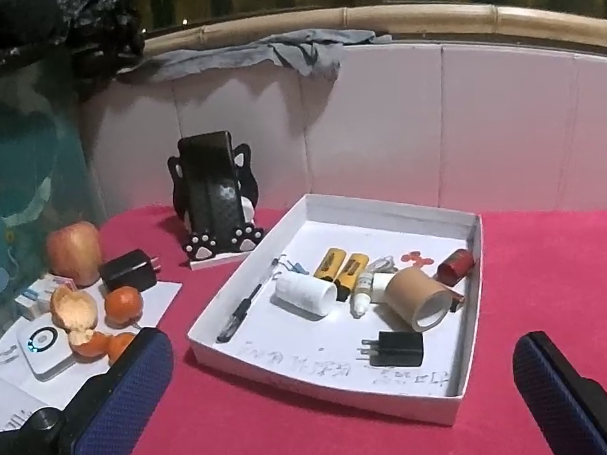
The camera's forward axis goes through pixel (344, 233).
Q: Please provide the camera-relative position of the cardboard tube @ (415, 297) as an (x, y, z) triple in mm, using the convention x right, y down, z forward.
A: (70, 69, 383)
